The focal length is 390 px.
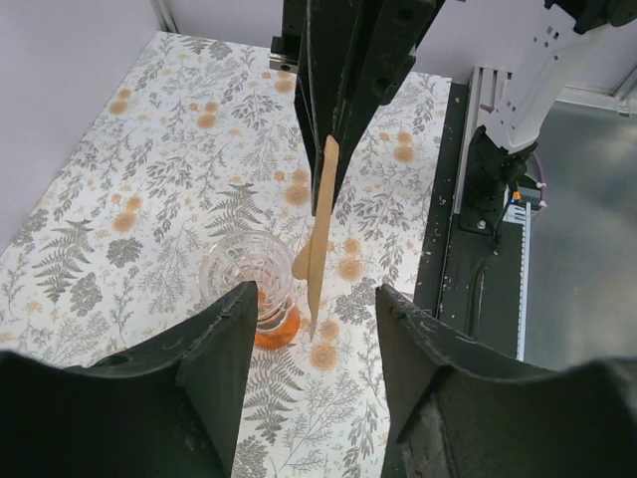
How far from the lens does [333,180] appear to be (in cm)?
20.8

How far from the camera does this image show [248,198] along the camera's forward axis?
2.326ft

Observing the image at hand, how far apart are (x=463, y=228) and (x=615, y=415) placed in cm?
66.7

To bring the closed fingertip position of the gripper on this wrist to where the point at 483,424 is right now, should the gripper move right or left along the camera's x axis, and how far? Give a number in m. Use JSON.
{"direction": "right", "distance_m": 0.025}

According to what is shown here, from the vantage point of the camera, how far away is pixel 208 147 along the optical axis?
0.77 meters

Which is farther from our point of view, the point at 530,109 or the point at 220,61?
the point at 220,61

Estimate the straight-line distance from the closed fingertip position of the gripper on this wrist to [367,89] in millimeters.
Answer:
102

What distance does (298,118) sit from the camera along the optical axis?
24.0cm

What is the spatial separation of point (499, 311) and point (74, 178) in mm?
798

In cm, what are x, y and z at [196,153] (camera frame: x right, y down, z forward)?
(-24.2, -17.4, 75.9)

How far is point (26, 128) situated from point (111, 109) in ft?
0.63

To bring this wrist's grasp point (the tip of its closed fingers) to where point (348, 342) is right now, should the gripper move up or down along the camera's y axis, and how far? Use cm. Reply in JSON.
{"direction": "down", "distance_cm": 13.1}

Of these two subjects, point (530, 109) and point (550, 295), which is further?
point (550, 295)

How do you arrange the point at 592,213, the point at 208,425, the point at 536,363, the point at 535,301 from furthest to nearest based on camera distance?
the point at 592,213, the point at 535,301, the point at 536,363, the point at 208,425

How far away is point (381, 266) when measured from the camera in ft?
2.11

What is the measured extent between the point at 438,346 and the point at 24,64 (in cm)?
81.3

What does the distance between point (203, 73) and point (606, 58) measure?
825mm

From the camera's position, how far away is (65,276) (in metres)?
0.65

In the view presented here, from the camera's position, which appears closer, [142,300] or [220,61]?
[142,300]

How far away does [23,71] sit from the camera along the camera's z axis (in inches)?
24.95

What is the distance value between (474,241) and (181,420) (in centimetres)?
64.9

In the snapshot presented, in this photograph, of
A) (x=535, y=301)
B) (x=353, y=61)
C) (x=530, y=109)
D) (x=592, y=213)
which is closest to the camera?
(x=353, y=61)

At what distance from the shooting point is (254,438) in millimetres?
533

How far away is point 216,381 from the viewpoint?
0.09 meters

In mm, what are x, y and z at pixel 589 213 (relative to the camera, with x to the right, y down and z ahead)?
(474, -51, 674)

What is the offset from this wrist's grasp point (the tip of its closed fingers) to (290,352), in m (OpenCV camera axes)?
(-0.043, 0.145, 0.435)

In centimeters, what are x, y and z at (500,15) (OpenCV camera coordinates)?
(34.6, -43.6, 73.6)
